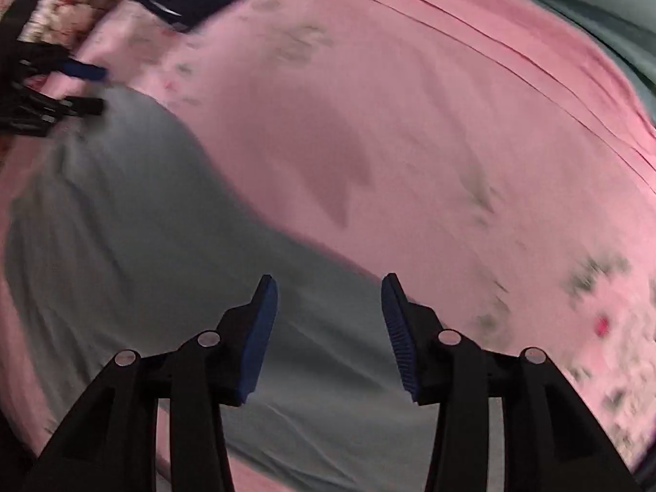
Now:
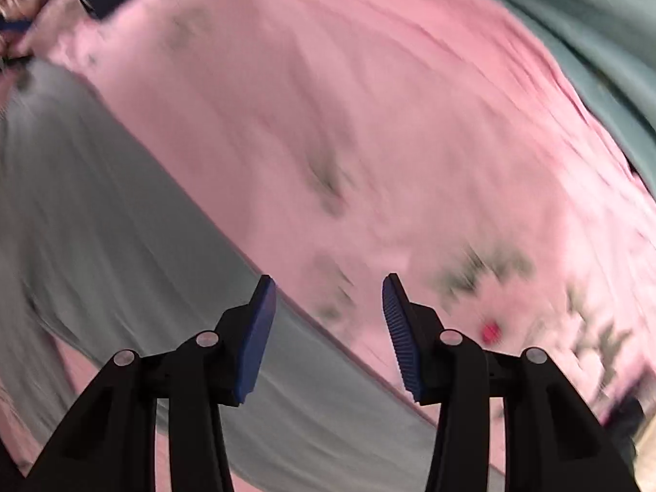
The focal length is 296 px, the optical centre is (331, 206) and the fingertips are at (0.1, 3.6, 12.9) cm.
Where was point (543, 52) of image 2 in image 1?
[620, 78]
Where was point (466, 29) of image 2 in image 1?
[559, 57]
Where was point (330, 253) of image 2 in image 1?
[488, 265]
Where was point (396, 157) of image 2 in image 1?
[528, 173]
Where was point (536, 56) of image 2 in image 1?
[616, 82]
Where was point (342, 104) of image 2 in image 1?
[480, 124]
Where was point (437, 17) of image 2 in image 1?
[535, 45]
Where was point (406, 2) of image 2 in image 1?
[507, 30]
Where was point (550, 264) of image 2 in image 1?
[639, 262]
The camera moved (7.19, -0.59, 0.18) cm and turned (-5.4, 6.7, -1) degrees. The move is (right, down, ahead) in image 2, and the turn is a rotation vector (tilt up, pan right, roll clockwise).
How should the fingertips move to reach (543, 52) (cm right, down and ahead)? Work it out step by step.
Same point in image 1: (620, 78)
Lens distortion: too large to triangulate
Depth by eye: about 15.2 cm
Right of the camera: about 15.4 cm
Down from the camera: about -11.2 cm
Offset = (right, down, depth) - fingertips = (15.4, -11.2, 15.2) - (0.1, 3.6, 12.9) = (15.3, -14.8, 2.3) cm
Between the fingers? no
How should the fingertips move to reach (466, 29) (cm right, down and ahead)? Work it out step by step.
Same point in image 1: (559, 57)
Lens distortion: too large to triangulate
Depth by eye: about 17.0 cm
Right of the camera: about 9.8 cm
Down from the camera: about -12.8 cm
Offset = (right, down, depth) - fingertips = (9.8, -12.8, 17.0) - (0.1, 3.6, 12.9) = (9.7, -16.4, 4.1) cm
Between the fingers? no
